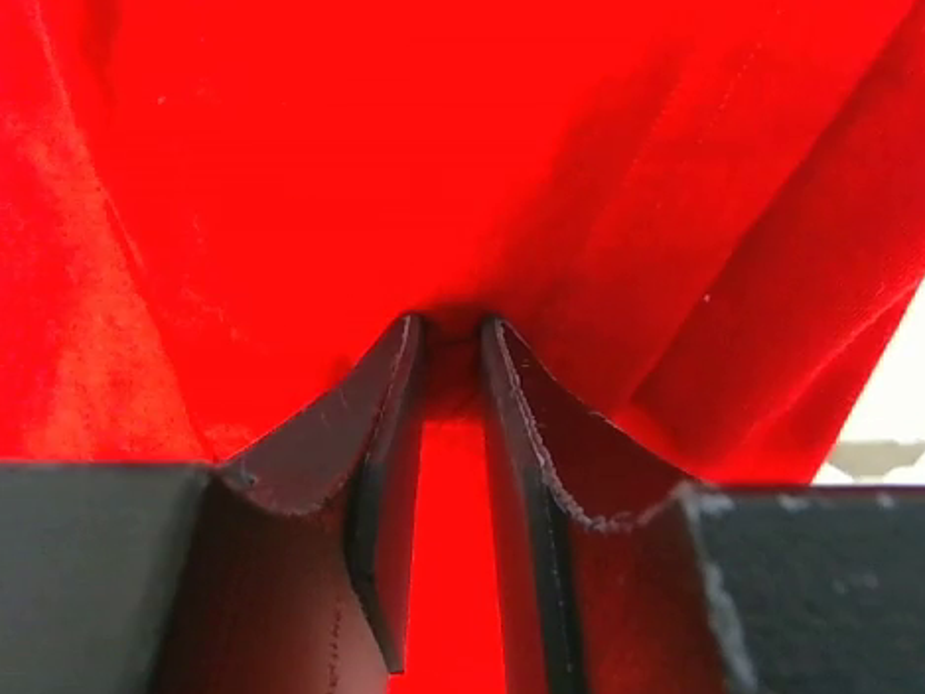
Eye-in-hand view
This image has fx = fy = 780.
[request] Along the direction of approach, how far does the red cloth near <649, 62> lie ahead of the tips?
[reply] 1.6 centimetres
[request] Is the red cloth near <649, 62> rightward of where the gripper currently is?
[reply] yes
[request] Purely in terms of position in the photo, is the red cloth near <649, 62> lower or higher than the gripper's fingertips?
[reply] higher
